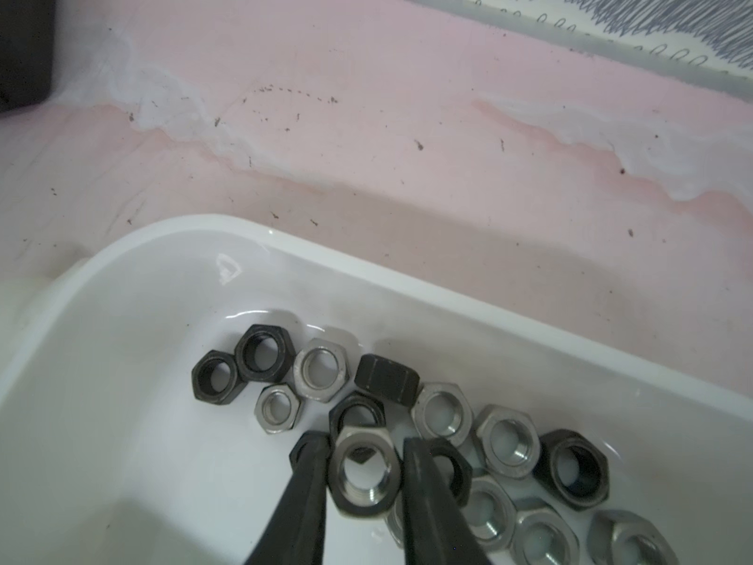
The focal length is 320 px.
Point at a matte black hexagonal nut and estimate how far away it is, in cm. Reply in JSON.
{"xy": [213, 395], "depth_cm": 13.9}
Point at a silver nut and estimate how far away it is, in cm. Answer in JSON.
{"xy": [433, 391], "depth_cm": 13.4}
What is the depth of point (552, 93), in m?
0.199
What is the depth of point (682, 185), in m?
0.177
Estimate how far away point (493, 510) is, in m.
0.126
